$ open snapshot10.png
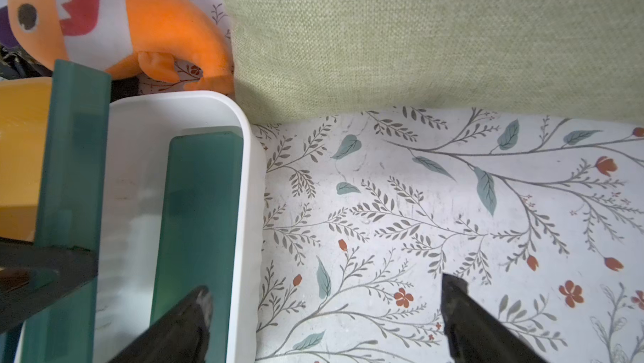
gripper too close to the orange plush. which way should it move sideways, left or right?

right

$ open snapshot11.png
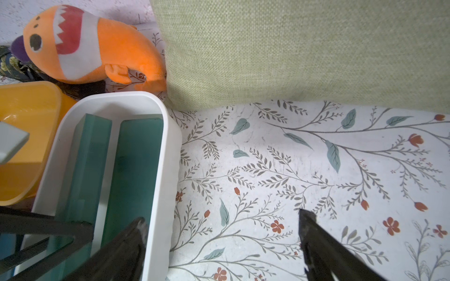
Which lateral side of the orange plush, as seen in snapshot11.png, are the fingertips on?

right

